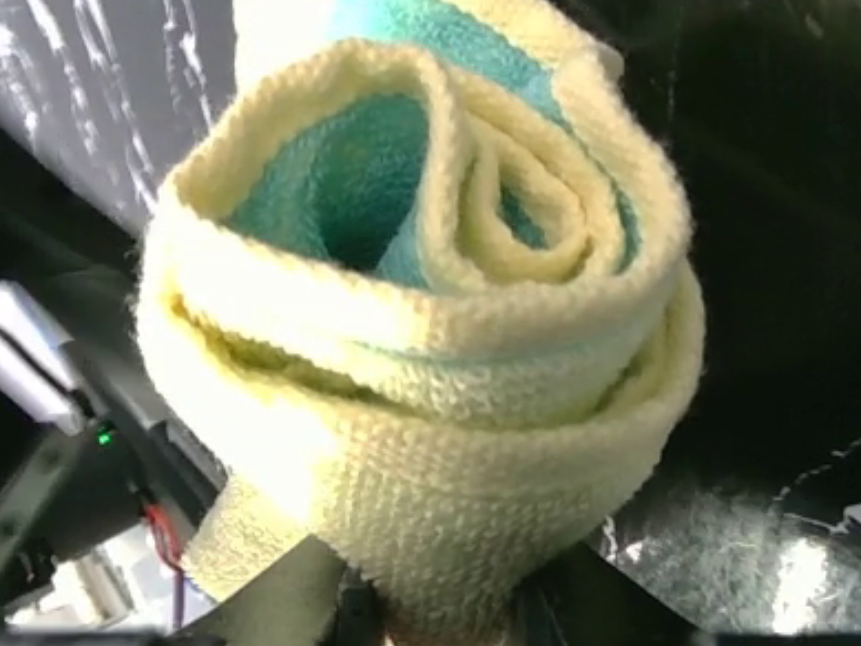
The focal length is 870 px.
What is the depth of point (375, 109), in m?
0.089
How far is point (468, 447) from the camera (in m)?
0.078
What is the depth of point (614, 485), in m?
0.088
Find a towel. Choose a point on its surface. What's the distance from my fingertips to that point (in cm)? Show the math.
Where the fingertips would meet: at (445, 481), depth ~ 14.9 cm
Towel: at (419, 304), depth ~ 7.1 cm
Forward = object depth - fingertip depth = 7.1 - 14.9 = -7.8 cm
Right of the fingertips ~ -0.1 cm
Down from the fingertips ~ -2.5 cm
Straight-line distance = sqrt(forward**2 + right**2 + down**2) = sqrt((-7.8)**2 + (-0.1)**2 + (-2.5)**2) = 8.2 cm
